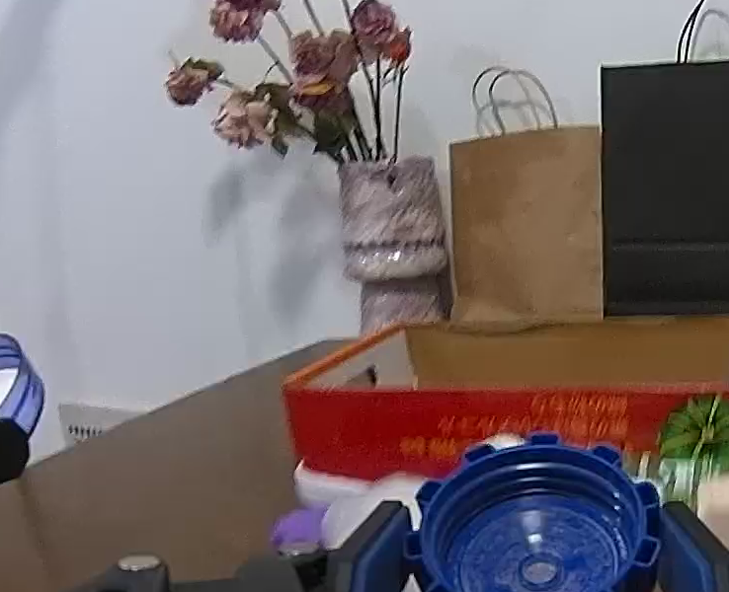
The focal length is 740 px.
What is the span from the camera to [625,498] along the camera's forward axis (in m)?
0.131

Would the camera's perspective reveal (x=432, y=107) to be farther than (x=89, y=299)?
No

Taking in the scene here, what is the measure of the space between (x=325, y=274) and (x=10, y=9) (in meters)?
1.075

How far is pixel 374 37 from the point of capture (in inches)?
31.31

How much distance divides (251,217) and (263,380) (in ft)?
1.281

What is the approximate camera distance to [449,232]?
965 mm

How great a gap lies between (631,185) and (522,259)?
170mm

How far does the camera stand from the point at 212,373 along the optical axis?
4.170 ft

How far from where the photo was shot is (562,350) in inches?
26.39

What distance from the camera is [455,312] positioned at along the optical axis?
945 millimetres

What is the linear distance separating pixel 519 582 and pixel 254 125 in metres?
0.813

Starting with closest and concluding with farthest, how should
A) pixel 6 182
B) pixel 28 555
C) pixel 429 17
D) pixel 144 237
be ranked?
pixel 28 555 → pixel 429 17 → pixel 144 237 → pixel 6 182

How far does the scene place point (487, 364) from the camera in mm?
705

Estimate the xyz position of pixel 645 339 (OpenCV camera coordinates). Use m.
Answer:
(0.255, 0.039, 0.635)

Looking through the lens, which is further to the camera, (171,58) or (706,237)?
(171,58)

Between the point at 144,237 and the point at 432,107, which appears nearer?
the point at 432,107

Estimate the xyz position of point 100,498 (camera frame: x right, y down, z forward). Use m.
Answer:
(-0.212, 0.151, 0.535)

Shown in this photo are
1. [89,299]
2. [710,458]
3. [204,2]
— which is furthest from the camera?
[89,299]

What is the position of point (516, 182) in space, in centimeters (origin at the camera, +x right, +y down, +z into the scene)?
(18.0, -13.9, 87.2)

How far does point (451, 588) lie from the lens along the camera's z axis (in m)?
0.121

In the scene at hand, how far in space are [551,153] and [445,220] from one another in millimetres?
182

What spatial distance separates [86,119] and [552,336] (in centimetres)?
107.7

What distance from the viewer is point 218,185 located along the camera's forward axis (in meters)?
1.198
